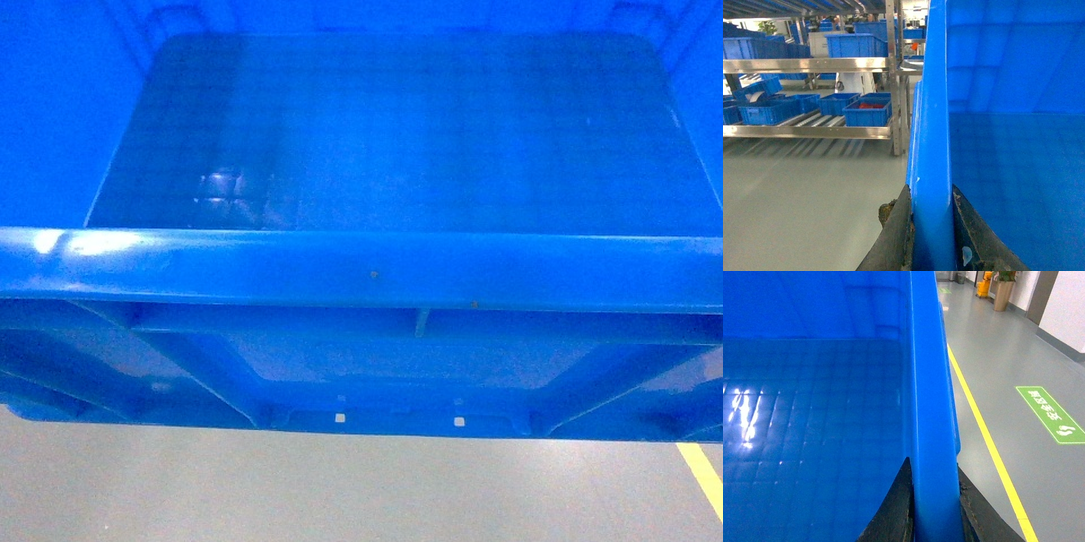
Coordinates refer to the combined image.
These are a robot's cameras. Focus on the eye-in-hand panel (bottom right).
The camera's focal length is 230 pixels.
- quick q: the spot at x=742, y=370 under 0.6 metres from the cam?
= yes
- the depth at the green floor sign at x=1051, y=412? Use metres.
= 1.818
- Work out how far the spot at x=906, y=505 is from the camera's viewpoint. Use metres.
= 0.071
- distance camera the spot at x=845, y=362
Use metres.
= 0.295
